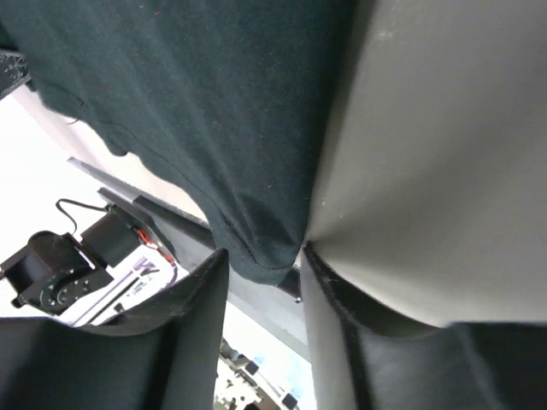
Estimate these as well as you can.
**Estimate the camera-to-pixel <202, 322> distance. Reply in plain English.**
Maybe 8.5 centimetres.

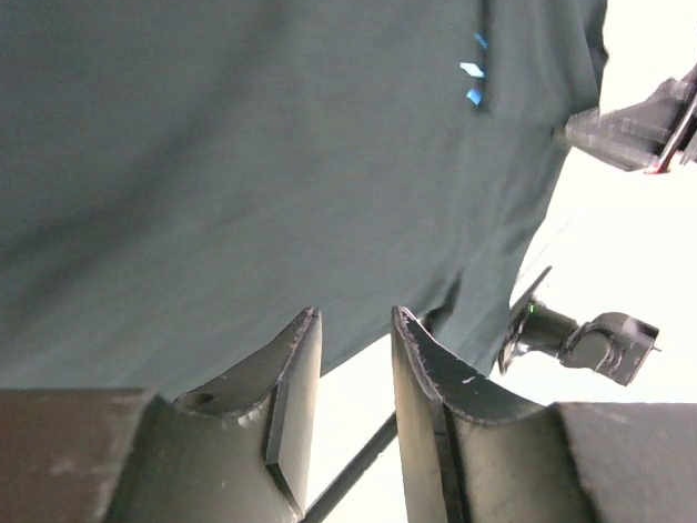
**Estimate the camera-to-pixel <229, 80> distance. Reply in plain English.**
Maybe 16.5 centimetres.

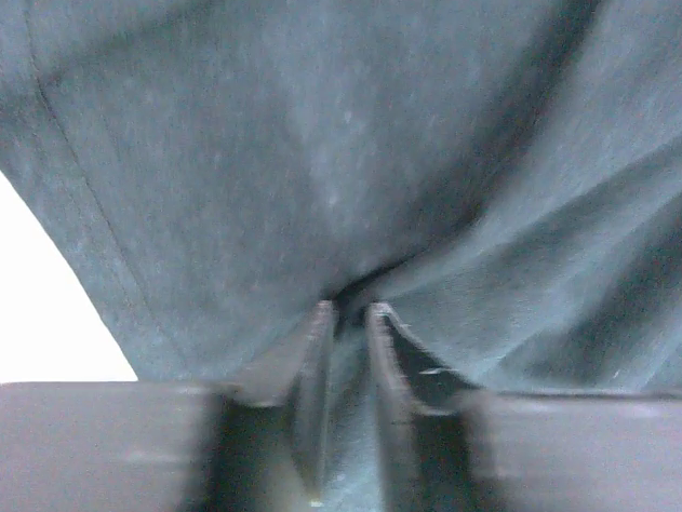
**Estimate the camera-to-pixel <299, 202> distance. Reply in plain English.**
Maybe 13.8 centimetres.

